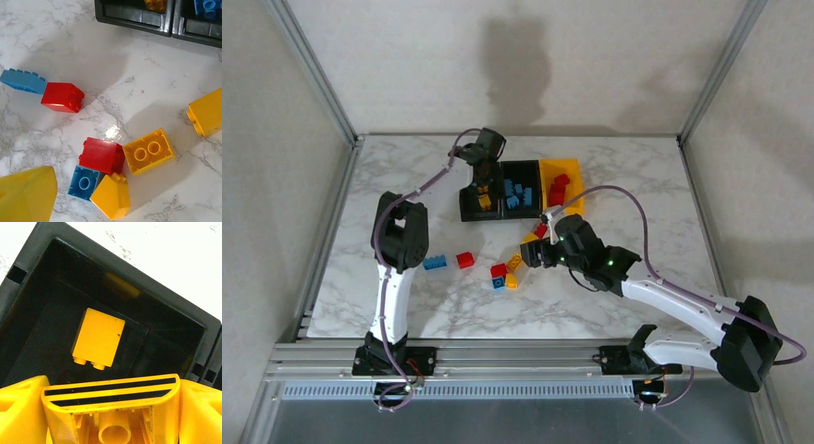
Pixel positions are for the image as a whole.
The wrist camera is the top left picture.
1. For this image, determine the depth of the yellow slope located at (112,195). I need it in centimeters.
~22.0cm.
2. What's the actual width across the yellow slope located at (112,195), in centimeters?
~4.2cm.
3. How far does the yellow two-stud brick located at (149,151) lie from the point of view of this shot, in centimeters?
~23.6cm.
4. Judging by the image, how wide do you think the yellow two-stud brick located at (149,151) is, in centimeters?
~3.4cm.
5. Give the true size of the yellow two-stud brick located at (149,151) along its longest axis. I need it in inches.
~1.9in.
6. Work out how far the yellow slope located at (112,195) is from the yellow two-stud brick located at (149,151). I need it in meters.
~0.056m.
